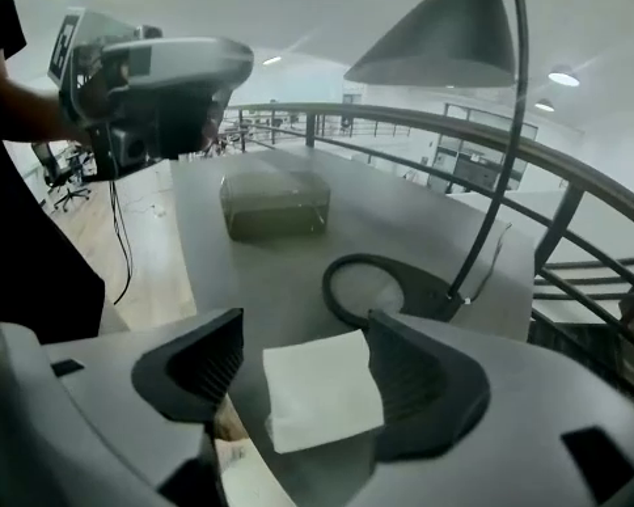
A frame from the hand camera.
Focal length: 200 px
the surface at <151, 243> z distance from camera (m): 1.417
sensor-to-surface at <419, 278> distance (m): 0.316
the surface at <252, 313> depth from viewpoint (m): 0.265
